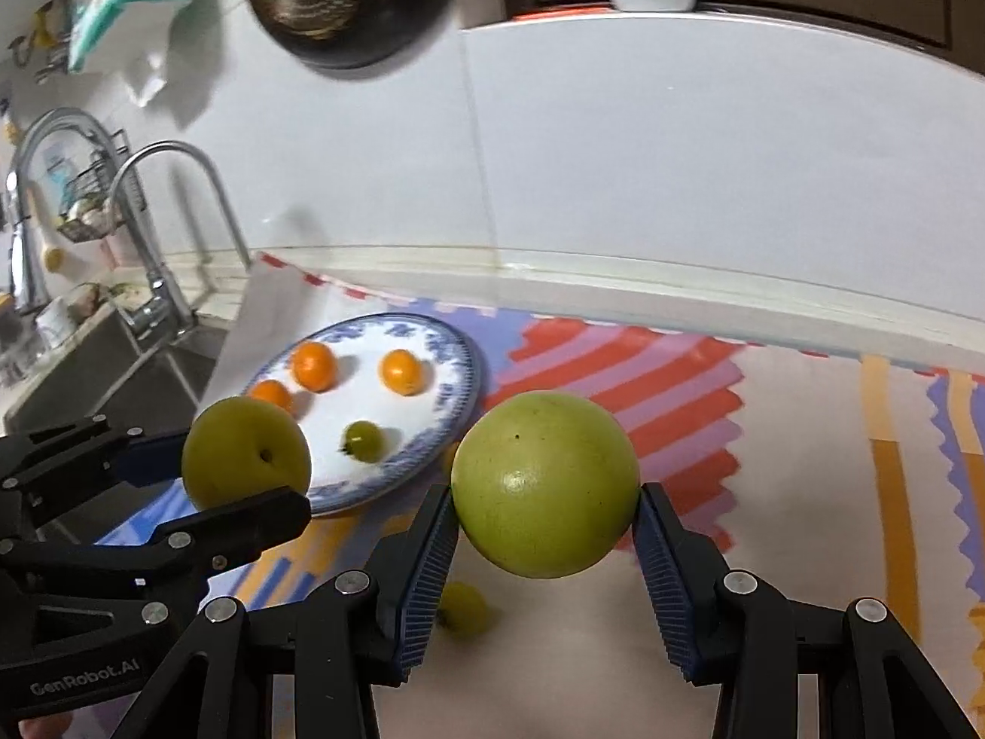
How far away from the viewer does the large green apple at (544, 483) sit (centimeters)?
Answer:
Maybe 9.7 cm.
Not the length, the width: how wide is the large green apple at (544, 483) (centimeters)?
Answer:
Just about 4.6 cm.
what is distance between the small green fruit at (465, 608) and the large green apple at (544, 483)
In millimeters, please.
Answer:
The distance is about 130 mm.
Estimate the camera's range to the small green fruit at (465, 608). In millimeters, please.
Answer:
Approximately 189 mm.
